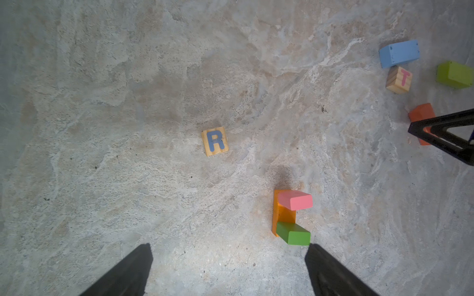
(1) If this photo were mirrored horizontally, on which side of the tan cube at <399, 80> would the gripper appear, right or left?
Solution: right
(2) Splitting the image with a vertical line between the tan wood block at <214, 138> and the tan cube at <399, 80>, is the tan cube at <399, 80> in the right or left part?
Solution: right
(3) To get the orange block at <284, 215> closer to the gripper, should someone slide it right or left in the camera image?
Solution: left
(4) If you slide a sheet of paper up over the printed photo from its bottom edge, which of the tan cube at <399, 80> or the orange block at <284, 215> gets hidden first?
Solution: the orange block
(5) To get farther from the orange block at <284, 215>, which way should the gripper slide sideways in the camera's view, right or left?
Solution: left
